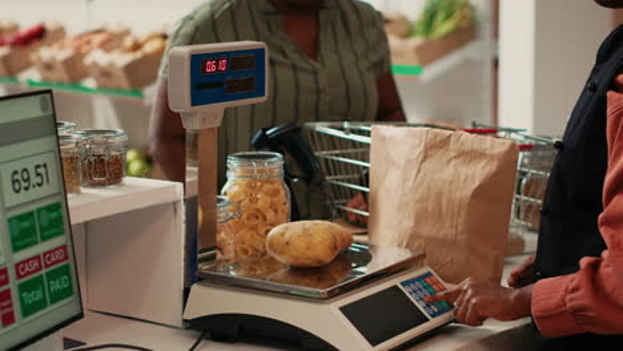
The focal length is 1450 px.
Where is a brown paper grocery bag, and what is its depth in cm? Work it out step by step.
Pixel: (443, 197)
Edge pixels: (374, 126), (502, 266)
Span in the image = sqrt((502 - 374)^2 + (266 - 126)^2) = 190 px
True span: about 32.3 cm
Depth = focal length * true span / span in the image = 1450 * 32.3 / 190 = 246.5 cm
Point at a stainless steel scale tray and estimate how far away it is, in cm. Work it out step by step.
Pixel: (312, 278)
Edge pixels: (203, 278), (421, 259)
Span in the image = sqrt((421 - 203)^2 + (278 - 259)^2) = 219 px
True span: about 34.9 cm
Depth = focal length * true span / span in the image = 1450 * 34.9 / 219 = 231.1 cm
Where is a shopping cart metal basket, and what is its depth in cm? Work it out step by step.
Pixel: (356, 165)
Edge pixels: (316, 154), (547, 176)
Span in the image = sqrt((547 - 316)^2 + (176 - 154)^2) = 232 px
True span: about 45.0 cm
Depth = focal length * true span / span in the image = 1450 * 45.0 / 232 = 281.2 cm
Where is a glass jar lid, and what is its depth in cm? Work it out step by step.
Pixel: (256, 164)
Edge pixels: (228, 164), (282, 164)
Span in the image = 282 - 228 = 54 px
True span: about 9.1 cm
Depth = focal length * true span / span in the image = 1450 * 9.1 / 54 = 244.4 cm
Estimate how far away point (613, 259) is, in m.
2.086
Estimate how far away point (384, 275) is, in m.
2.347
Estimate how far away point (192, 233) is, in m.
2.356
